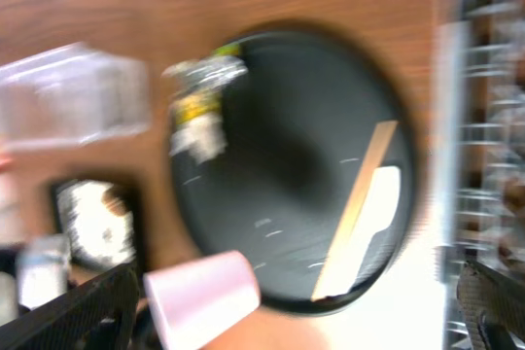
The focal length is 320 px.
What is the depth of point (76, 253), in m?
0.676
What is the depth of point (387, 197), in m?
0.343
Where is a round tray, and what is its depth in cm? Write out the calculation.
Location: (262, 197)
Edge pixels: (224, 127), (406, 228)
Size in the image = sqrt((406 - 224)^2 + (228 - 127)^2) = 208 px
Actual size ≈ 26.9 cm
Depth = focal length * actual size / size in the image = 320 * 26.9 / 208 = 41.4 cm
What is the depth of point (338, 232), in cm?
38.3
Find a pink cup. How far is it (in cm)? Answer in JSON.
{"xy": [201, 292], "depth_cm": 25.0}
